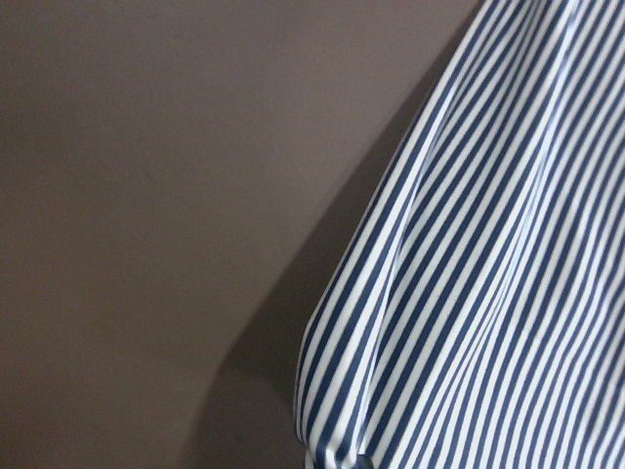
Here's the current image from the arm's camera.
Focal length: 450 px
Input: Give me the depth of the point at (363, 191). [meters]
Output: 0.203
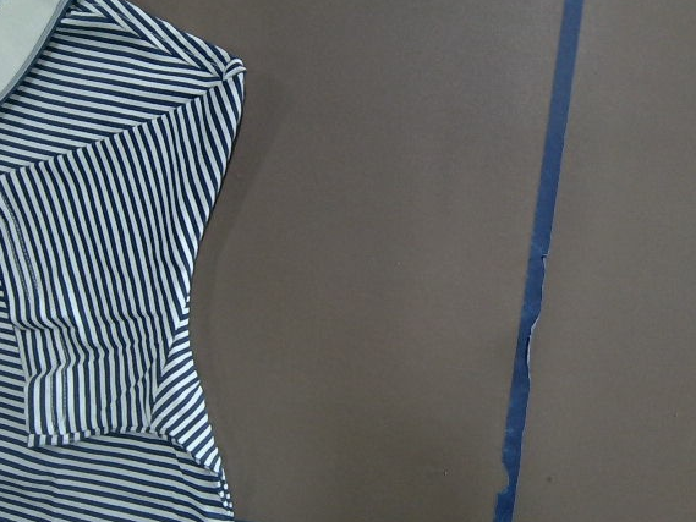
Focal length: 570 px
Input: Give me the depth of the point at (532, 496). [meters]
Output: 0.306
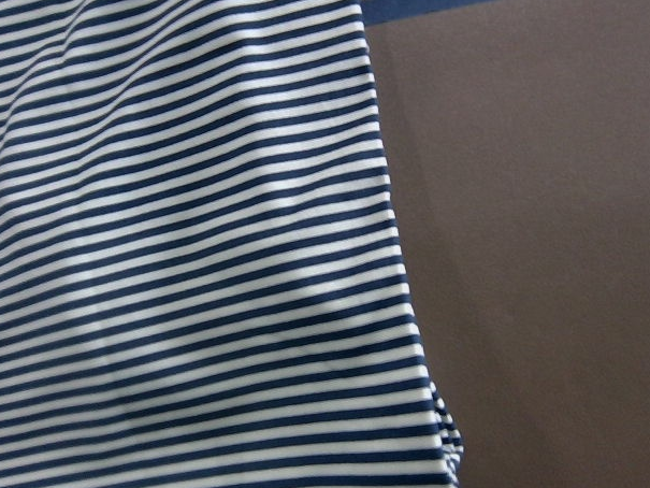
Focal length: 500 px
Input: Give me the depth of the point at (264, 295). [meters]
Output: 0.171
